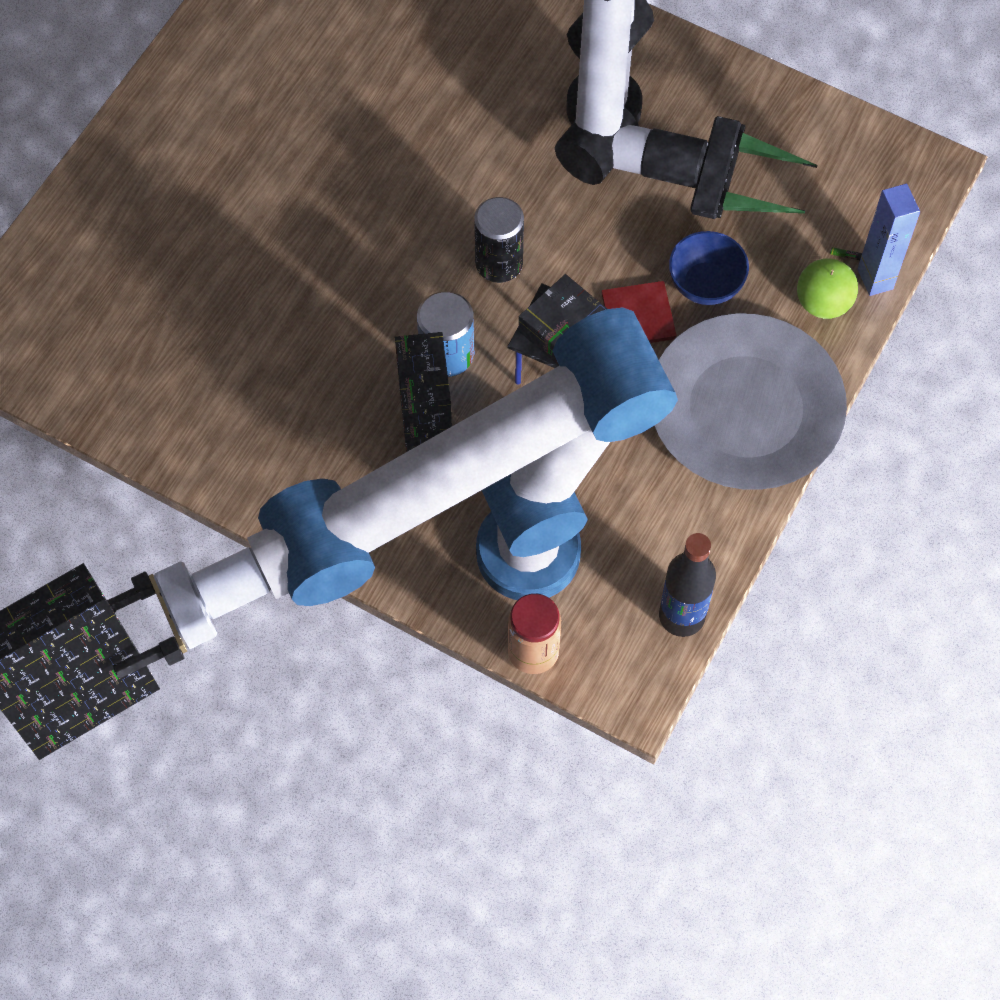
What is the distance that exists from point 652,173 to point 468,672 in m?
0.931

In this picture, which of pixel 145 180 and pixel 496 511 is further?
pixel 145 180

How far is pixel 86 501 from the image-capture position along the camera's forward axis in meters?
3.452

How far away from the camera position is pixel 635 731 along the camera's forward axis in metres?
2.576

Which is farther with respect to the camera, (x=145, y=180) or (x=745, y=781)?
(x=745, y=781)

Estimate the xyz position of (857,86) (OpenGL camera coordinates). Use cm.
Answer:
(65.8, 76.1, -379.5)

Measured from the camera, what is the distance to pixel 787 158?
2784 mm

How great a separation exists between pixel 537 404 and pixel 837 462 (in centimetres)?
130.9

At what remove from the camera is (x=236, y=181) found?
290.6cm

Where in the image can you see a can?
(453,326)

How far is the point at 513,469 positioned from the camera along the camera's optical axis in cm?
232.6

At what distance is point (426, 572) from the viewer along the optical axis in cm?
266.3

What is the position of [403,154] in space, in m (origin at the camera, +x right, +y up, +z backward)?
(-0.137, 0.490, -2.924)

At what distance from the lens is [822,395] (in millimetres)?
2754

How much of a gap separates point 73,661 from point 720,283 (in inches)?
41.40

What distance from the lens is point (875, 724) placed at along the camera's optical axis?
329.4 centimetres

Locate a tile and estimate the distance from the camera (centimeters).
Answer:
[645, 308], 281.2 centimeters

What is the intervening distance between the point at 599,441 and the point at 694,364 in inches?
18.58
